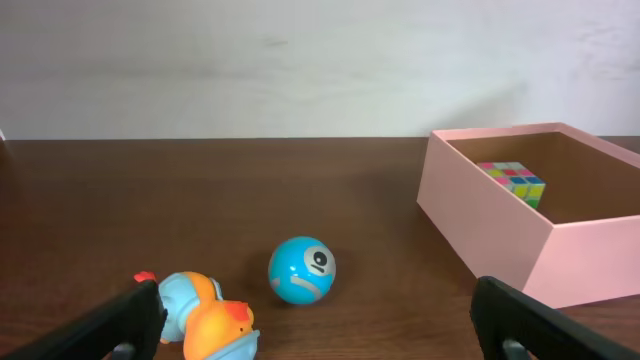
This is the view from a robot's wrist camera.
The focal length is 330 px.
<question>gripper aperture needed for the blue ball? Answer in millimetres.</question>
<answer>55</answer>
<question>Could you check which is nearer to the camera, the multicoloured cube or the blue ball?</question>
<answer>blue ball</answer>
